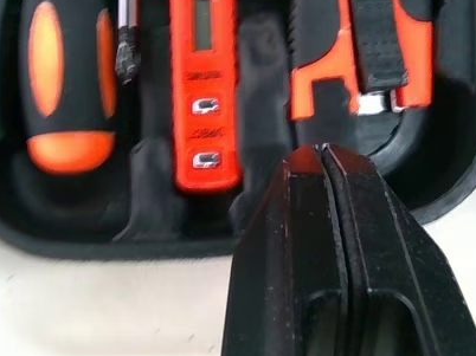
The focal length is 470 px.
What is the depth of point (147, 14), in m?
0.133
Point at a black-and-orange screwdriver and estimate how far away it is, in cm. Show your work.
Pixel: (68, 84)
Endpoints: (22, 15), (107, 10)
Apparent span = sqrt((107 - 22)^2 + (15 - 10)^2) = 85 px
Physical span: about 2.2 cm
Distance = focal length * physical span / apparent span = 470 * 2.2 / 85 = 12.2 cm
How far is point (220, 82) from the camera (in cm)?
12.3
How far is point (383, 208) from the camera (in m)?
0.073
